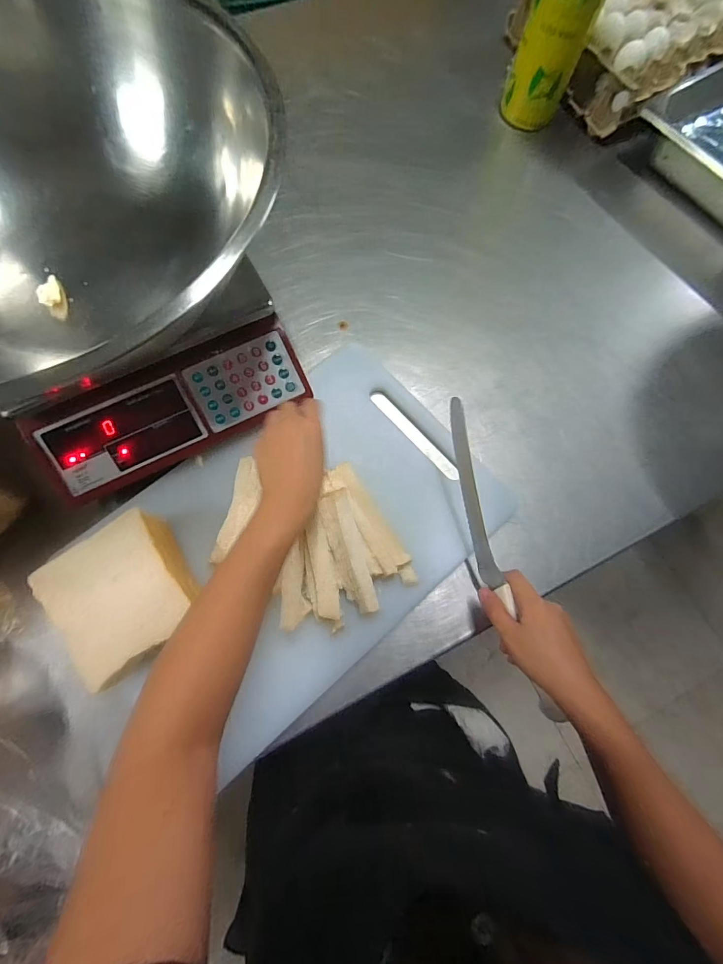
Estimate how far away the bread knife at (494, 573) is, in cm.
40.4
